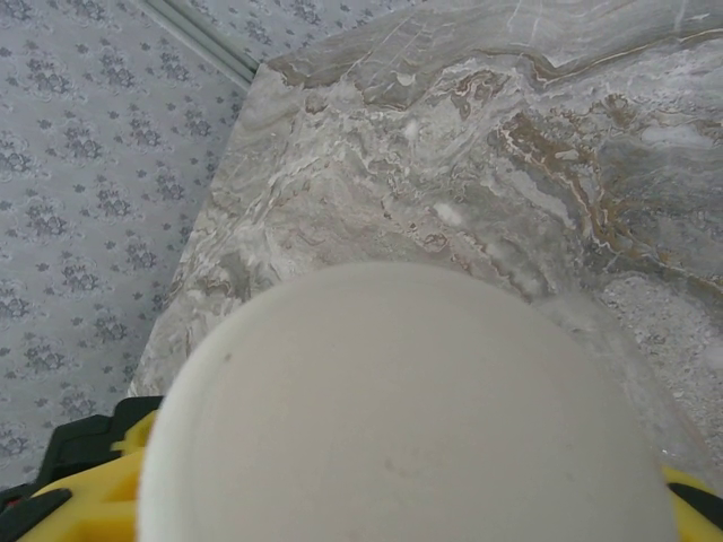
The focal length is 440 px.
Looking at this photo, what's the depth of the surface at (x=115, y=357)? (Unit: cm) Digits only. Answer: 65.4
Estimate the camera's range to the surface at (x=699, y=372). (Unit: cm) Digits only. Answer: 22.3
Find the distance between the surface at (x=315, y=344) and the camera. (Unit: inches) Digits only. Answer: 2.7
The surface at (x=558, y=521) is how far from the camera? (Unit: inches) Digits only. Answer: 2.1
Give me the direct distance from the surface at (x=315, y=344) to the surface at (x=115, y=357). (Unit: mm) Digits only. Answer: 698
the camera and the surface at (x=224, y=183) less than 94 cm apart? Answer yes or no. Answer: yes
